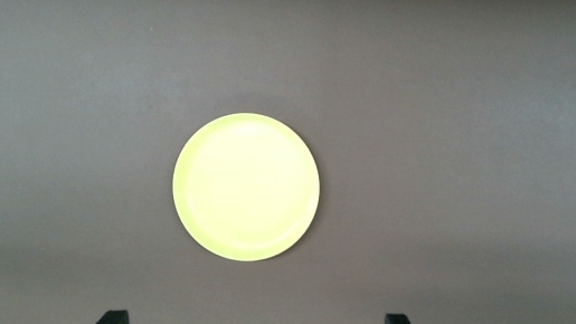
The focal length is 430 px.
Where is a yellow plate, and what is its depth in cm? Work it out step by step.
Pixel: (246, 179)
Edge pixels: (246, 113), (246, 260)
Span in pixels = 260 - 113 = 147 px
Actual span ≈ 18.8 cm
Depth = focal length × actual span / span in pixels = 430 × 18.8 / 147 = 55.0 cm
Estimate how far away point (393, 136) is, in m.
0.542
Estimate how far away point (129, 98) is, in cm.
57.0
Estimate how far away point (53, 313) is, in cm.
58.7
